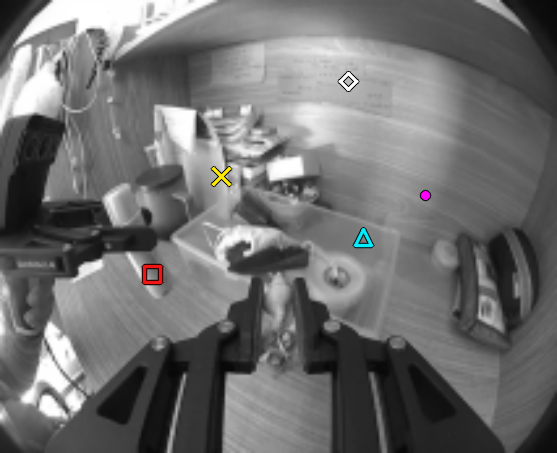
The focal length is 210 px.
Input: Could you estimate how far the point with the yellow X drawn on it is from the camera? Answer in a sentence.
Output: Relative to the camera, the point with the yellow X drawn on it sits at a depth of 36.2 centimeters.
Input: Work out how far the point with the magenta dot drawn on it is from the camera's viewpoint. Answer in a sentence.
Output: The picture puts the point with the magenta dot drawn on it at a depth of 30.1 centimeters.
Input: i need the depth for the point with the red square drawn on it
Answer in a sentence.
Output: The distance between the lens and the point with the red square drawn on it is 15.6 centimeters.
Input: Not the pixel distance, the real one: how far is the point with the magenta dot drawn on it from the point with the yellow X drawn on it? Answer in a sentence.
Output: The point with the magenta dot drawn on it and the point with the yellow X drawn on it are 35.9 centimeters apart.
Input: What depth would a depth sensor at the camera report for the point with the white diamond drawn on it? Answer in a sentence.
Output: From the viewpoint of this photo, the point with the white diamond drawn on it is 27.1 centimeters away.
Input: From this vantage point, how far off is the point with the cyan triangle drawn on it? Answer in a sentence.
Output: Seen from the camera, the point with the cyan triangle drawn on it lies at a depth of 28.5 centimeters.
